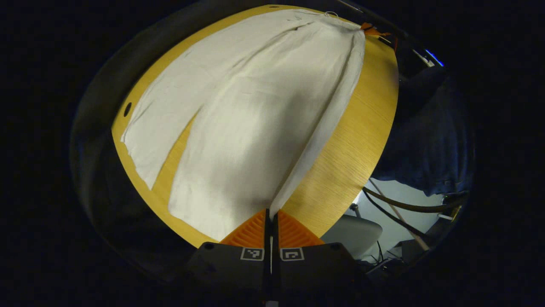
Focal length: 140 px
The distance between the lens and the grey chair seat at (x=353, y=232) is 41.1 cm.
The camera is separated from the round wooden table at (x=353, y=140) by 15.5 cm.
Relative to the camera, the surface at (x=263, y=192) sits at a depth of 15.9 cm.
The estimated depth of the surface at (x=334, y=206) from the camera is 15.6 cm.
The estimated depth of the surface at (x=236, y=159) from the camera is 16.0 cm.
The depth at the surface at (x=213, y=129) is 16.4 cm.
